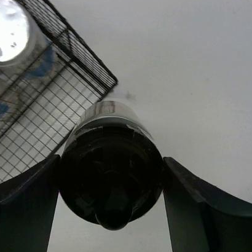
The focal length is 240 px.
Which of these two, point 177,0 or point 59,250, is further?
point 177,0

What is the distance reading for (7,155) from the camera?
1.205ft

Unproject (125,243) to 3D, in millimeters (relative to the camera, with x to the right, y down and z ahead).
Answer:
(-2, 198, 396)

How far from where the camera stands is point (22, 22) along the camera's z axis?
0.20 m

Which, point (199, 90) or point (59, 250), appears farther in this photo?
point (199, 90)

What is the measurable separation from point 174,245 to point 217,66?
376 mm

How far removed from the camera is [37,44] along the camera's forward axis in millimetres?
230

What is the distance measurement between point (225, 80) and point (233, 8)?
130mm

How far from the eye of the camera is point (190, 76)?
16.43 inches

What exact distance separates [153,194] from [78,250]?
1.037 ft

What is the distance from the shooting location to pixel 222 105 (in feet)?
1.40

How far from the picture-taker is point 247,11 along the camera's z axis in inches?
17.17

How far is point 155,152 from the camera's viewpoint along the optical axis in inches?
5.31

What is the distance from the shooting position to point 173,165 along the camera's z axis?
0.13 meters

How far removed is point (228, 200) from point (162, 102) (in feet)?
1.10

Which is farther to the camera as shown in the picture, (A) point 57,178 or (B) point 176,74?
(B) point 176,74

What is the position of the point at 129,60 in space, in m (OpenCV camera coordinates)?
(0.006, -0.108, 0.401)

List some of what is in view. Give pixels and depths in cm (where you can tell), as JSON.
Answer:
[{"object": "black-capped shaker", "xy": [110, 149], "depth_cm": 12.3}, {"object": "black wire basket", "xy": [50, 99]}]
